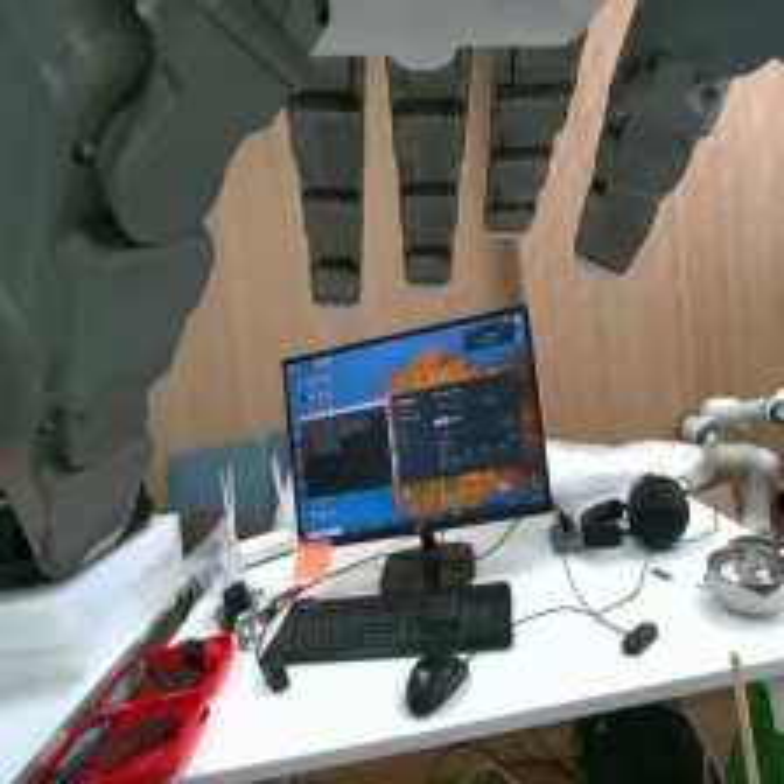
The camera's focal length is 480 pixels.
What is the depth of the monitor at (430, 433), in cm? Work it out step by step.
Physical size: about 53.6 cm
Opposite edges: (292, 450), (539, 420)
Size in the image = sqrt((539 - 292)^2 + (450 - 420)^2) = 249 px
Depth = focal length * physical size / size in the image = 480 * 53.6 / 249 = 103.3 cm
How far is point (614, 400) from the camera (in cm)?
251.8
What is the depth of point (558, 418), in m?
2.524
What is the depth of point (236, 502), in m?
2.531
